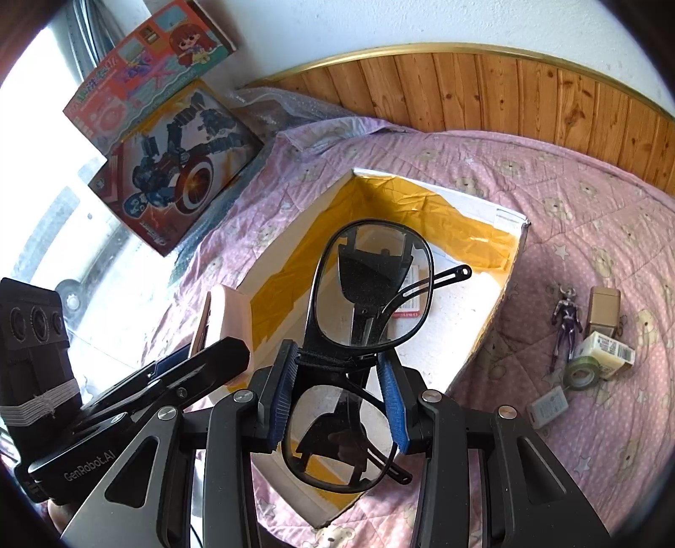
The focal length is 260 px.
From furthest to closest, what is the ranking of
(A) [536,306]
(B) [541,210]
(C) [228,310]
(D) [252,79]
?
(D) [252,79] > (B) [541,210] > (A) [536,306] > (C) [228,310]

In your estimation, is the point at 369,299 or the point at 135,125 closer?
the point at 369,299

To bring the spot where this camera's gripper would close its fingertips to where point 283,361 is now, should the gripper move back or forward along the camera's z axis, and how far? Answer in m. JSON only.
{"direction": "back", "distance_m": 0.030}

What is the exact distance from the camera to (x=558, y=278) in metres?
0.255

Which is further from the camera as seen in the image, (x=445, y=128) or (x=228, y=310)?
(x=445, y=128)

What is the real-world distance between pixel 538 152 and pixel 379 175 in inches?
16.91

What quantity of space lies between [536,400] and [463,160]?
17.51 inches

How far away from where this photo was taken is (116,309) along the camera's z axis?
576mm

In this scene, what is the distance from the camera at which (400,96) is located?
1.636 feet

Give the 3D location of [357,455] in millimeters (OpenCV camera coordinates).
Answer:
(10, 78, 96)

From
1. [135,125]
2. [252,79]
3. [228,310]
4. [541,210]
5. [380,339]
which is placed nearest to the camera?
[380,339]

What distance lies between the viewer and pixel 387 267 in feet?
0.392

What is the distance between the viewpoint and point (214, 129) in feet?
1.947

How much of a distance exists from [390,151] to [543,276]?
1.364 ft

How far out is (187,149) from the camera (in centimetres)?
56.4

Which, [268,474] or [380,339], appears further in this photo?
[268,474]

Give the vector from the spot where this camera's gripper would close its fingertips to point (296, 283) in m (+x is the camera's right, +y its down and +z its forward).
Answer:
(-0.050, -0.032, 0.208)

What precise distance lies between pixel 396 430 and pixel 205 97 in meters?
0.842

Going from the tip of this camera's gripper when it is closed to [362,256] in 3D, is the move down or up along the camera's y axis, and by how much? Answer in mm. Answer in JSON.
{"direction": "up", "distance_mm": 48}

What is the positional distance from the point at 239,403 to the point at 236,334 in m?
0.060

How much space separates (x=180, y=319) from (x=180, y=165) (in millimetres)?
419

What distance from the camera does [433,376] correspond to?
25.8 cm

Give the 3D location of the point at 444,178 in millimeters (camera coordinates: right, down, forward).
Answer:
(204, -188, 428)

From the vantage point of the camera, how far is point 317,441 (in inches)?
3.95

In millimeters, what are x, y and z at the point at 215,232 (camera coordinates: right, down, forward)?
(-264, -106, 532)

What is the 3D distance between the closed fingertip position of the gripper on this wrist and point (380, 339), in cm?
2.9

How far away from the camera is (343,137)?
0.608 m
